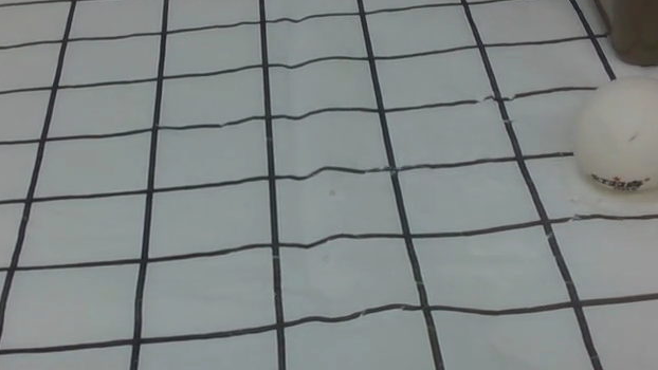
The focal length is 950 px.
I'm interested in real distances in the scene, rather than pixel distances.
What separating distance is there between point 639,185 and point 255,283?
0.137 meters

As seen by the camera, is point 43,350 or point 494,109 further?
point 494,109

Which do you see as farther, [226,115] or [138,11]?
[138,11]

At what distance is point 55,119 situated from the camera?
1.333 ft

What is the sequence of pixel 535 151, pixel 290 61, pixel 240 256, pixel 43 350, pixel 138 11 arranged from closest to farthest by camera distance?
pixel 43 350, pixel 240 256, pixel 535 151, pixel 290 61, pixel 138 11

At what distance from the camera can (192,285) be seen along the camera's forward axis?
1.067ft

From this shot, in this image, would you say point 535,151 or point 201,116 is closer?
point 535,151

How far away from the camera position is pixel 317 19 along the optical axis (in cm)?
46.2

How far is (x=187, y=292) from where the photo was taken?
1.058 feet

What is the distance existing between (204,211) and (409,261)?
0.262 ft

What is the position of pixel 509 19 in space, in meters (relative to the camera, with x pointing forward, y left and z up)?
(0.453, -0.082, 0.075)

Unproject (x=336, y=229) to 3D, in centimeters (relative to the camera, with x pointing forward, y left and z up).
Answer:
(34.5, -0.3, -1.6)

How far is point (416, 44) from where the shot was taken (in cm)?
44.0

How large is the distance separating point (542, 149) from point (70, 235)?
18.2cm

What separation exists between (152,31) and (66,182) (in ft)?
0.380

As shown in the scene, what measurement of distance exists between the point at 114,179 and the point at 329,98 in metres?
0.098

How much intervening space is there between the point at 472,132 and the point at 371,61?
0.067m

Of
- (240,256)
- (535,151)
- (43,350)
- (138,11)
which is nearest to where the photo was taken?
(43,350)

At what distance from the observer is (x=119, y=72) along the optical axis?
43.4cm

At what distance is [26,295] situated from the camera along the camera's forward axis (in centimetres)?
32.4

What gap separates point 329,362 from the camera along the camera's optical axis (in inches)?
11.65

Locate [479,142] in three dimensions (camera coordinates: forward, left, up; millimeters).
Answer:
(382, -59, 16)

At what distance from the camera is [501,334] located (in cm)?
30.3
